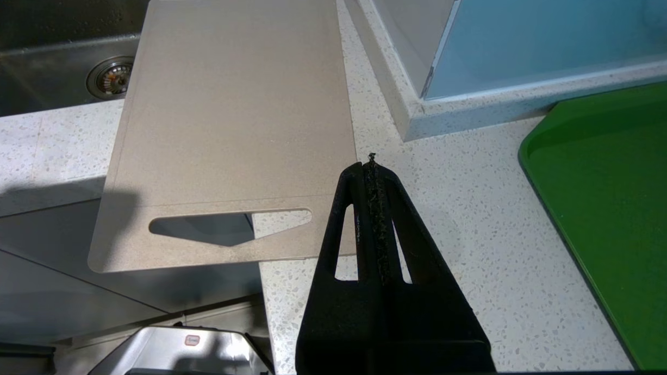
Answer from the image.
the spot at pixel column 554, row 100/the spot at pixel column 583, row 329 closer to camera: the spot at pixel column 583, row 329
the spot at pixel column 513, row 97 vs the spot at pixel column 11, row 83 nearer: the spot at pixel column 513, row 97
the spot at pixel column 608, row 116 depth: 39.6cm
3D dist the spot at pixel column 513, row 97 to the spot at pixel column 554, row 100: 6.0cm
the spot at pixel column 325, row 118 distance from the spot at pixel column 608, row 116: 32.5cm
